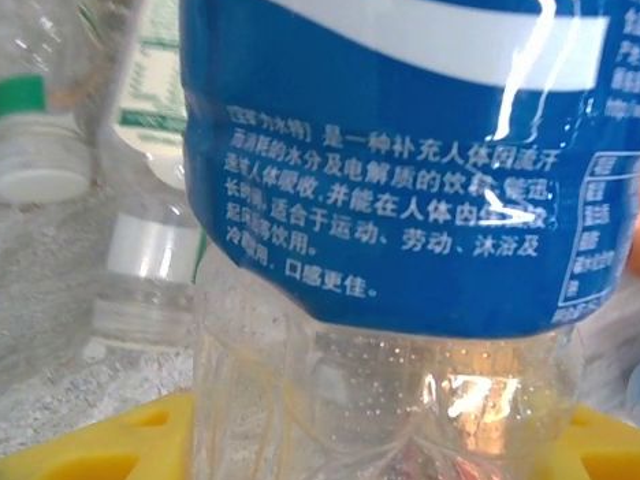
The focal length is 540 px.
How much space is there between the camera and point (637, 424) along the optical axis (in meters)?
0.23

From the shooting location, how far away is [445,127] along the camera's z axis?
0.05 metres

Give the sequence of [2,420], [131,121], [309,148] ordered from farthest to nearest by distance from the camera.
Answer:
[2,420] → [131,121] → [309,148]

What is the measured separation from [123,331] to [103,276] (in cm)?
2.9

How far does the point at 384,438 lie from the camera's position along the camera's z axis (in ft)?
0.21

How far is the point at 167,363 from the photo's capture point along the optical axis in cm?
26.0

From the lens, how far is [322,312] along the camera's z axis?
0.06 meters

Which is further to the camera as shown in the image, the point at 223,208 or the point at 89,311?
the point at 89,311

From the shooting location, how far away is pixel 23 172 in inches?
9.20

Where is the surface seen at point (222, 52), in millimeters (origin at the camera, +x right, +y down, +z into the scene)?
(-11, -22, 62)

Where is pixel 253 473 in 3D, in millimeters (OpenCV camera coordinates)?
(-9, 32, 74)

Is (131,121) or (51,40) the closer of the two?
(131,121)

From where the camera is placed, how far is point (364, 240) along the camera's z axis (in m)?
0.06

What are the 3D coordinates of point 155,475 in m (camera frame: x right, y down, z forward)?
(-0.020, 0.029, 0.066)

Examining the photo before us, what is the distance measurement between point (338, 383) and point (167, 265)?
0.715 ft

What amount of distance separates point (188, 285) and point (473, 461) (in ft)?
0.72

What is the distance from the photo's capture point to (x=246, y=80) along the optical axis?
6.1 centimetres

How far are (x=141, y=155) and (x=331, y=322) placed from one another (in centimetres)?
17.9

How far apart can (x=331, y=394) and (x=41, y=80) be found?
9.26 inches

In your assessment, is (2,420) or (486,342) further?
(2,420)

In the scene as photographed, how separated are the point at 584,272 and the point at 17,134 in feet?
0.80

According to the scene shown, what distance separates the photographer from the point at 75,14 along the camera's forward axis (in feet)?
0.99

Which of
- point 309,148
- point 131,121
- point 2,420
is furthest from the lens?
point 2,420
